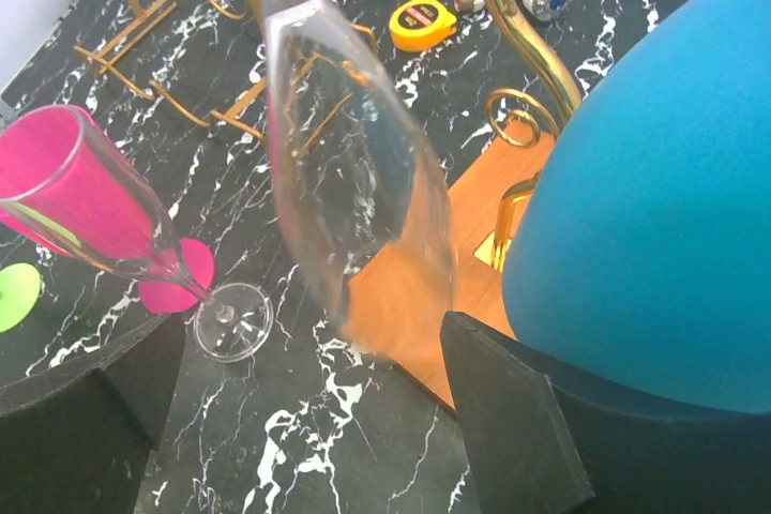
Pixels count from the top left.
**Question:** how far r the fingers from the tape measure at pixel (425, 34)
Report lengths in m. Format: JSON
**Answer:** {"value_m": 0.396}

